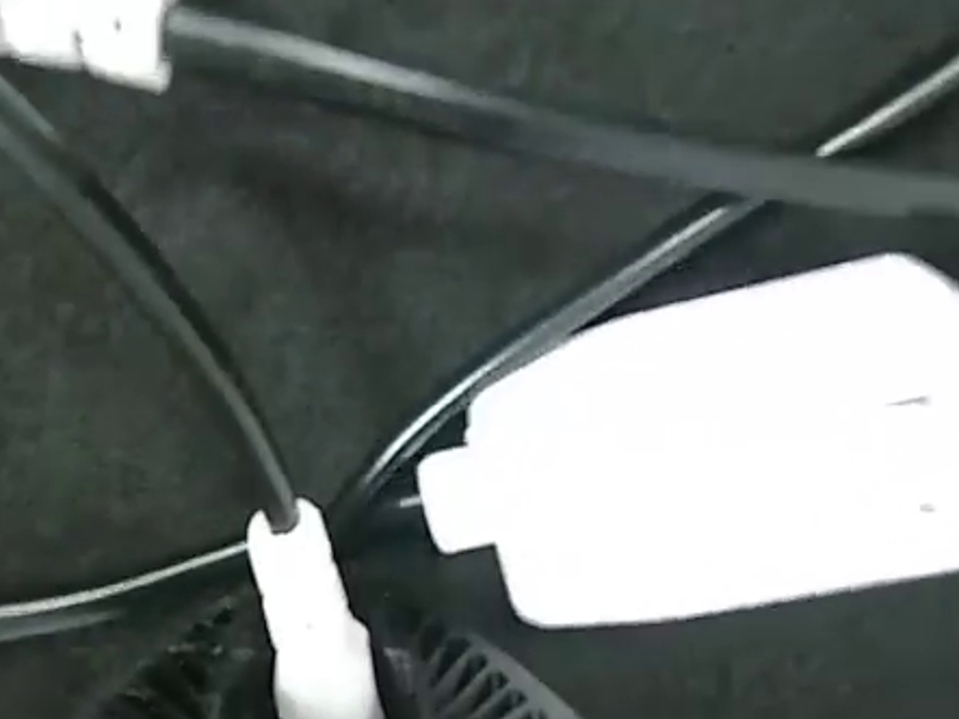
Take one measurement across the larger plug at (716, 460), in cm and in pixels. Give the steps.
Physical span ~ 3.5 cm
Opposite edges: (687, 301), (743, 608)
Span in the image = sqrt((743 - 687)**2 + (608 - 301)**2) = 312 px
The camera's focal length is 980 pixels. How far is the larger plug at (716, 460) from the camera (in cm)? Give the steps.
Distance = focal length * physical span / span in the image = 980 * 3.5 / 312 = 11.0 cm
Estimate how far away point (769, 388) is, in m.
0.102
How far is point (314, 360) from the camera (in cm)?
11.7
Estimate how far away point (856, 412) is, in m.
0.102
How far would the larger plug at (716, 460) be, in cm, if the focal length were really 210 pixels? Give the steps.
Distance = focal length * physical span / span in the image = 210 * 3.5 / 312 = 2.4 cm
